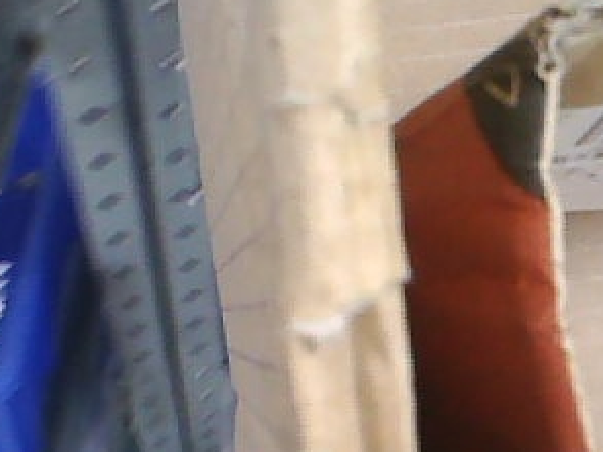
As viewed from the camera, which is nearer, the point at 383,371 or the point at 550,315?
the point at 383,371

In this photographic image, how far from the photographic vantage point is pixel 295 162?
8.3 cm

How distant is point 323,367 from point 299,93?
0.023 metres

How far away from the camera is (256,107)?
92mm

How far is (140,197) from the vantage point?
855 millimetres

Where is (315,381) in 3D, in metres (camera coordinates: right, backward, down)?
(0.001, -0.083, 0.013)

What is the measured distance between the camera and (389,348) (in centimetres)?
8.6

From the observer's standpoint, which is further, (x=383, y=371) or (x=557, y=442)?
(x=557, y=442)

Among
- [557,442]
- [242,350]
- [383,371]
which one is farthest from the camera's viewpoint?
[242,350]

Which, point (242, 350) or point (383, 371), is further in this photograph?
point (242, 350)

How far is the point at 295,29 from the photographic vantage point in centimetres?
8.2

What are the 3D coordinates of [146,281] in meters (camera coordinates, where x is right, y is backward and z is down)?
(-0.142, -0.932, 0.051)

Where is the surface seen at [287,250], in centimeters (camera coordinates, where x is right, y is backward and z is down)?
(-0.1, -8.4, 0.2)

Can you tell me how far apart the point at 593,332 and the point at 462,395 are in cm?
15.0

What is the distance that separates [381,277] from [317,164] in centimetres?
1.1

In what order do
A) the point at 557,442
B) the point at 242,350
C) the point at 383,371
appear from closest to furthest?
the point at 383,371 → the point at 557,442 → the point at 242,350

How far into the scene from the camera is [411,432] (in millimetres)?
85

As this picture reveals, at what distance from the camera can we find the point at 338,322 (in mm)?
84

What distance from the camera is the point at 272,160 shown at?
86mm

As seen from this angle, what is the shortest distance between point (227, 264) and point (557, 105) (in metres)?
0.065

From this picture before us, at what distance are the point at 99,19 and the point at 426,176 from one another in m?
0.541

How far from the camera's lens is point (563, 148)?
0.193 metres
